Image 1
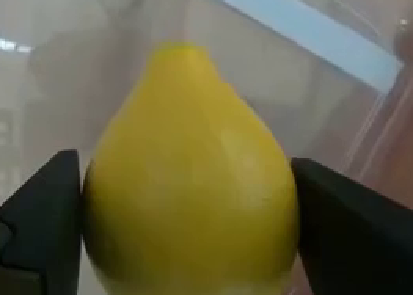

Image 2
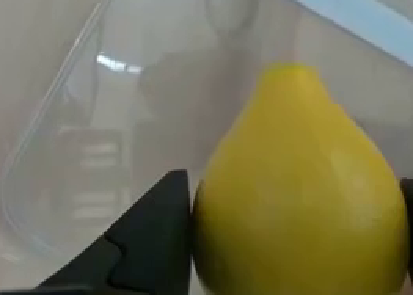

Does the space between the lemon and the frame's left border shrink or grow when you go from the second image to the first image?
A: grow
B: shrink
B
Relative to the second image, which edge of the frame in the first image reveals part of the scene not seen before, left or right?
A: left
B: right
B
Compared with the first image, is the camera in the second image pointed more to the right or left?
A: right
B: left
B
